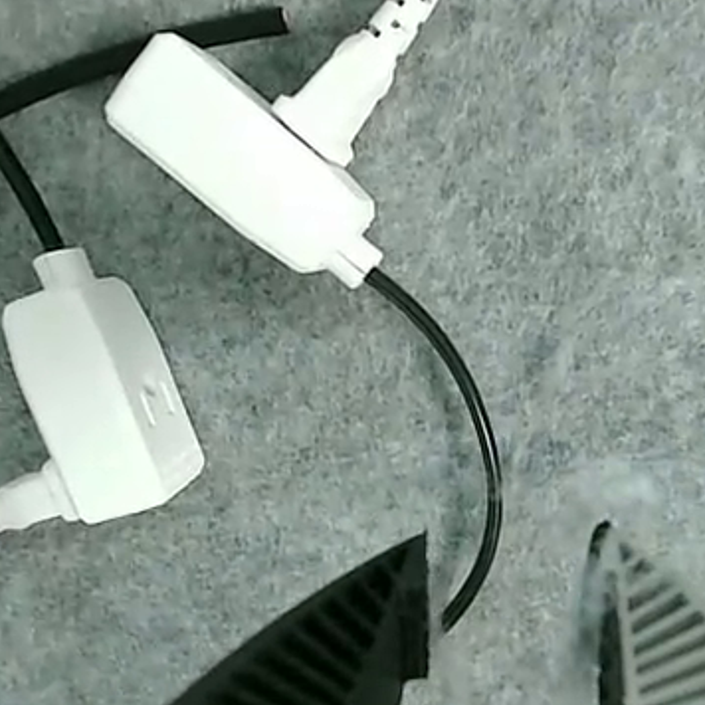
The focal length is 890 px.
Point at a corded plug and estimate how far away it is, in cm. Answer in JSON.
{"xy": [88, 359], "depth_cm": 17.8}
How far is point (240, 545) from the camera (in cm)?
21.5
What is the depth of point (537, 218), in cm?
18.7
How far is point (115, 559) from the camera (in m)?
0.219
